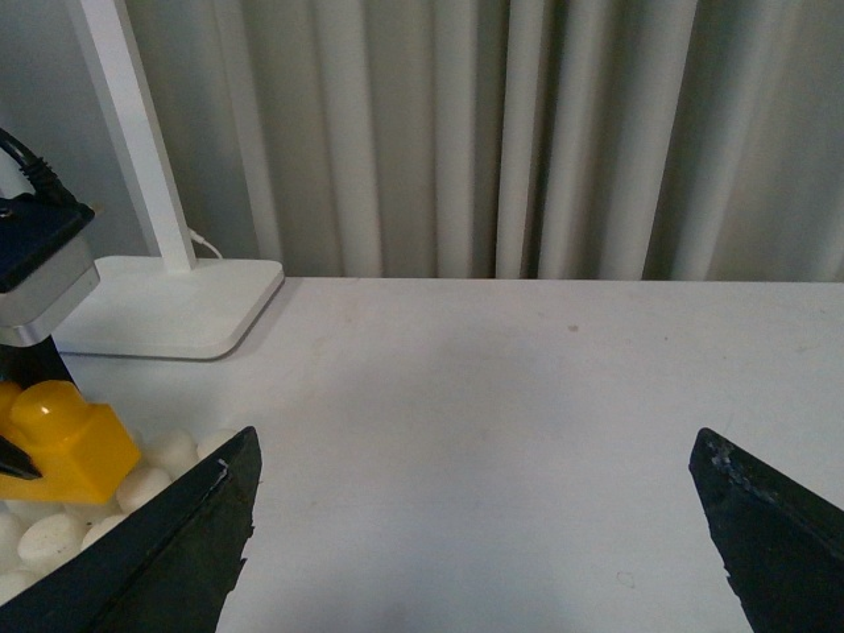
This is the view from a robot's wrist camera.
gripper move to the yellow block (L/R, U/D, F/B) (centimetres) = 15.8 left, 8.8 down, 9.3 forward
